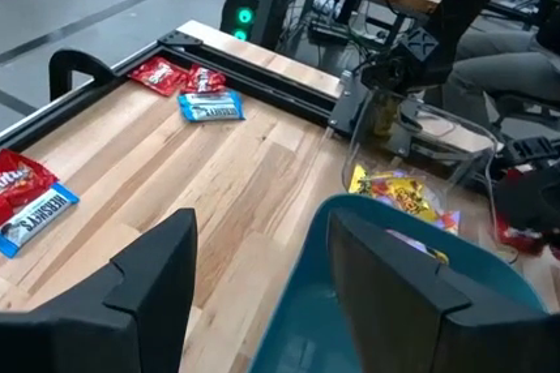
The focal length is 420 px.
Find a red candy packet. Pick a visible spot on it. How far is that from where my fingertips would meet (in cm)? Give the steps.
Where the fingertips would meet: at (267, 231), depth ≈ 11.0 cm
Red candy packet: at (161, 74), depth ≈ 67.5 cm
Forward = object depth − fingertip depth = 67.5 − 11.0 = 56.5 cm
Right of the fingertips ≈ -11.7 cm
Down from the fingertips ≈ -15.1 cm
Distance = √(forward² + right² + down²) = √(56.5² + (-11.7)² + (-15.1)²) = 59.6 cm
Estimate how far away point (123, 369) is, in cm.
5.3
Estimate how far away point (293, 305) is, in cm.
40.9
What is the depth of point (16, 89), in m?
2.044
